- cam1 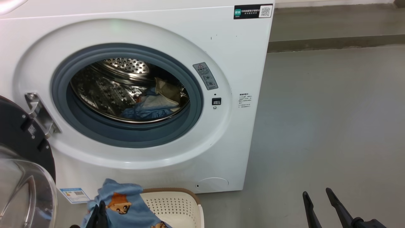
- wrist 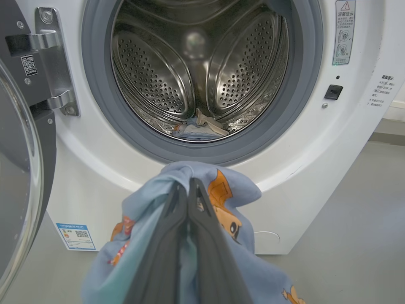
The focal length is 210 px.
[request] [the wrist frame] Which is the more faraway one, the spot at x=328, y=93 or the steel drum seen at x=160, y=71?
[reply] The steel drum seen at x=160, y=71.
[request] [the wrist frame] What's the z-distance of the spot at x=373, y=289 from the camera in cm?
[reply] 53.9cm.
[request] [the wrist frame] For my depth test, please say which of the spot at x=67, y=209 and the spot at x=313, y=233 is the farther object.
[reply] The spot at x=313, y=233.
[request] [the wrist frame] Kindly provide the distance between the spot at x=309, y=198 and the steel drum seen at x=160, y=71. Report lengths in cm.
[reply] 52.1cm.
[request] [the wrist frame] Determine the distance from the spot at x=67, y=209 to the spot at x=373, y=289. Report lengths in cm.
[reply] 76.8cm.
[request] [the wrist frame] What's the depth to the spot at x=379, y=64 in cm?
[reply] 28.4cm.
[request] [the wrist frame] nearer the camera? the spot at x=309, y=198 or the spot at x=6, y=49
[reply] The spot at x=6, y=49.
